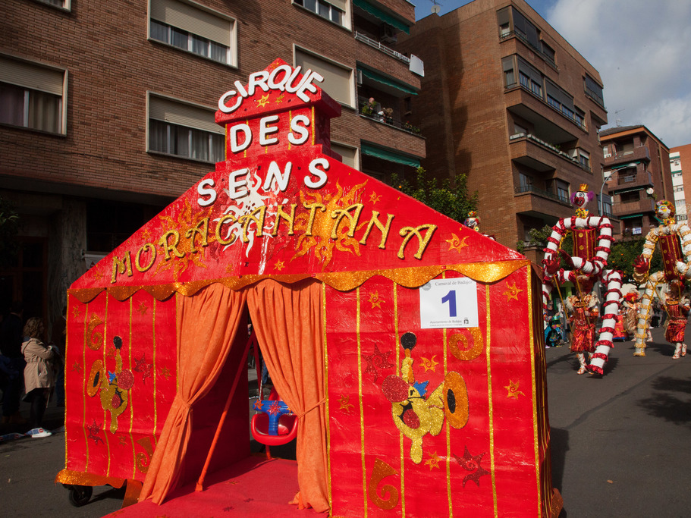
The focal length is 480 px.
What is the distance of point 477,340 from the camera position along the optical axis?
3606 mm

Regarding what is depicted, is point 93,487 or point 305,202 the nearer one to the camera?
point 305,202

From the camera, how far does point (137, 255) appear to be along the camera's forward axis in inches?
214

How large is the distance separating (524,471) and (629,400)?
637 centimetres

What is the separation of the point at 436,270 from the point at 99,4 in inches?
514

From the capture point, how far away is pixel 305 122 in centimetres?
475

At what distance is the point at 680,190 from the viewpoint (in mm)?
65668

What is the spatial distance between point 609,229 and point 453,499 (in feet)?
29.1

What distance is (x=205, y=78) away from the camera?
47.3 ft

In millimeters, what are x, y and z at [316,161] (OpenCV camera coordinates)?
(-270, -915, 4544)

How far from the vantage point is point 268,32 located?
16.0 meters

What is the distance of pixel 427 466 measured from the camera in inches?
144

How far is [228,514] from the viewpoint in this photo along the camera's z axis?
171 inches

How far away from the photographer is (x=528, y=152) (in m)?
25.4

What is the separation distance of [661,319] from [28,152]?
30457 millimetres

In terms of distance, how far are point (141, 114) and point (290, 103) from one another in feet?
32.4

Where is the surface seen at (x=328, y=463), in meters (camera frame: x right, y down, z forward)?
(-0.14, 1.73, 4.09)

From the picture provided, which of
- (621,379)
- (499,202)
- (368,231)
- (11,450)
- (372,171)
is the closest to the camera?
(368,231)

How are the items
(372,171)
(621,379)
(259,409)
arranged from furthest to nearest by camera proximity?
(372,171) > (621,379) > (259,409)

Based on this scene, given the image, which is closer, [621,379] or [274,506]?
[274,506]

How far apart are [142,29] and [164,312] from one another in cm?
1123

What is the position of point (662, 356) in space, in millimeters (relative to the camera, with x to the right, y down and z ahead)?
(8696, 2683, 12970)

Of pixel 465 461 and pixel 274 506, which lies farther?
pixel 274 506
